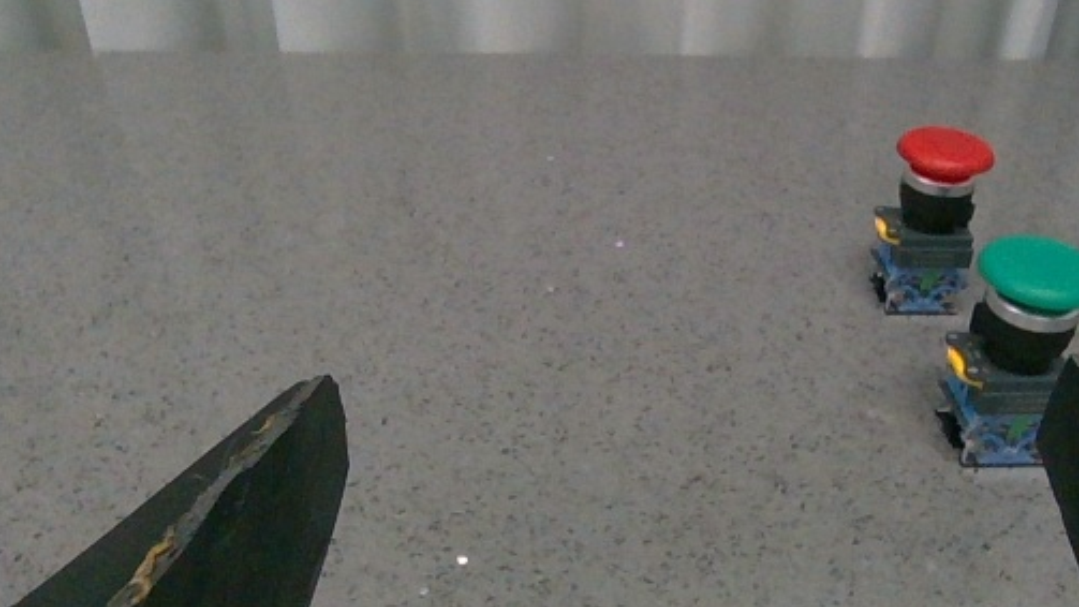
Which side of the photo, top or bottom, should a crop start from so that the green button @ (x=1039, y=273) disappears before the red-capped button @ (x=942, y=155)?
bottom
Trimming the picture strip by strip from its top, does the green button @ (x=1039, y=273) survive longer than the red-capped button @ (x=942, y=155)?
yes
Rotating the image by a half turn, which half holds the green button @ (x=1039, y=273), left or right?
left
